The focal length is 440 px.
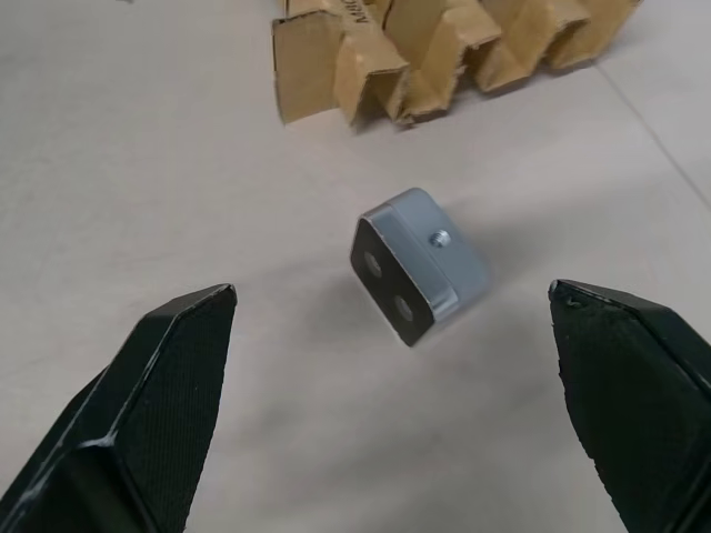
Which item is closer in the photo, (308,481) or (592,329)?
(592,329)

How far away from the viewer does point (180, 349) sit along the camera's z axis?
72 millimetres

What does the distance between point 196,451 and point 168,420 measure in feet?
0.04

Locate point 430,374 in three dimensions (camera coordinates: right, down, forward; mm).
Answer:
(29, 39, 156)

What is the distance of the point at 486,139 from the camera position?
0.679 ft

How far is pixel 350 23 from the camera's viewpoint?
0.588 feet

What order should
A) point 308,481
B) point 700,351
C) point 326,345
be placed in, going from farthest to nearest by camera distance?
point 326,345 > point 308,481 > point 700,351

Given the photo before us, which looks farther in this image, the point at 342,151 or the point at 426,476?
the point at 342,151

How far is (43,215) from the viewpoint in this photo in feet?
0.55

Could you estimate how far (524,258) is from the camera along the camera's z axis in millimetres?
179

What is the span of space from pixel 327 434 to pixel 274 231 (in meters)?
0.08

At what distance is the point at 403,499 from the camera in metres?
0.13

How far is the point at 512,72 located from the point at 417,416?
0.16 meters

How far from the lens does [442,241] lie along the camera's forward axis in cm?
14.4

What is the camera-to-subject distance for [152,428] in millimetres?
62

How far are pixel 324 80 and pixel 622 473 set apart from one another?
0.549 feet

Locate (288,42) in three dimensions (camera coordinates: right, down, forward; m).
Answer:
(-0.023, -0.084, 0.164)

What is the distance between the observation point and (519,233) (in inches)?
7.28

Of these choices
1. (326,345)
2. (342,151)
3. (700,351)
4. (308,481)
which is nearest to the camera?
(700,351)

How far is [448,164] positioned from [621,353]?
13.9cm

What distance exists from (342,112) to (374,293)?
8.1 centimetres

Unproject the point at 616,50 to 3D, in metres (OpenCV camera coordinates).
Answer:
(0.149, -0.121, 0.242)

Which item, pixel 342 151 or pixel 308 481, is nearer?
pixel 308 481
